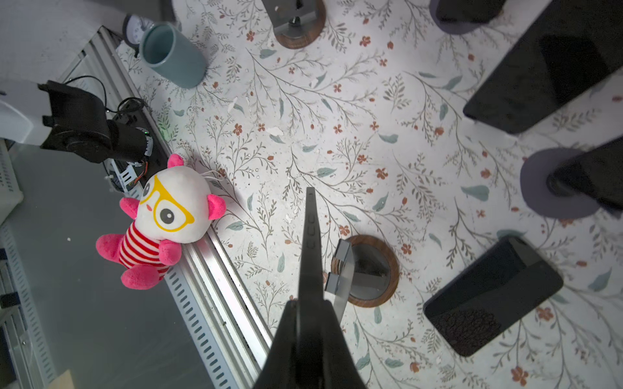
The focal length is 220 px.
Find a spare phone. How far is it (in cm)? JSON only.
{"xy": [492, 296], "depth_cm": 26.5}
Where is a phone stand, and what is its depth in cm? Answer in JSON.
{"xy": [367, 273], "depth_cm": 28.9}
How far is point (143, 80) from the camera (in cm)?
45.5
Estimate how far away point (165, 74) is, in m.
0.372
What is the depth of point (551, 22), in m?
0.167
